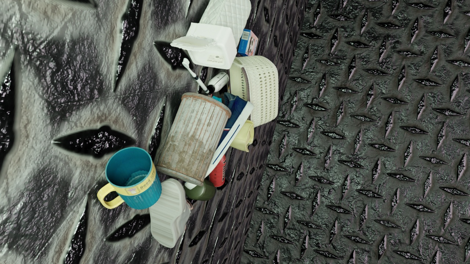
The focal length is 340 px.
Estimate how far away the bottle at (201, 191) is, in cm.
111.7
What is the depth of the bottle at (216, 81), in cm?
102.0
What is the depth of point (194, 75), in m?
0.87
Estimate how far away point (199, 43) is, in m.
0.71
